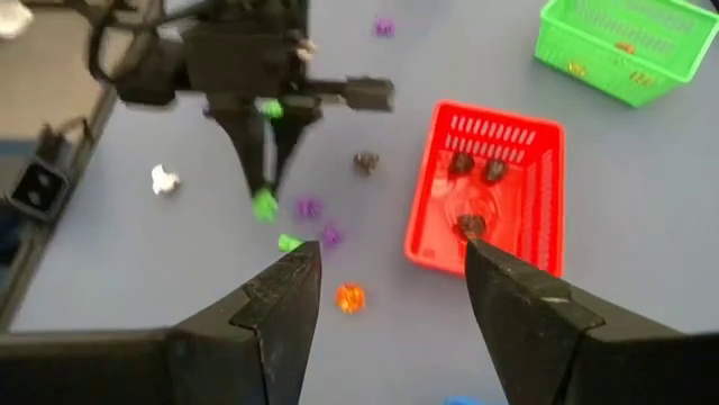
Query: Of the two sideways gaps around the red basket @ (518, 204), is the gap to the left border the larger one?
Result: yes
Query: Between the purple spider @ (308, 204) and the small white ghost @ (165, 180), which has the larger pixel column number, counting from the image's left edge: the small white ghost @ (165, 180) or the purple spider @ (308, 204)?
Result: the purple spider
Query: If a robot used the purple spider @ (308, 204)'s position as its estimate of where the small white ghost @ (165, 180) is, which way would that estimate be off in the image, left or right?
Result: right
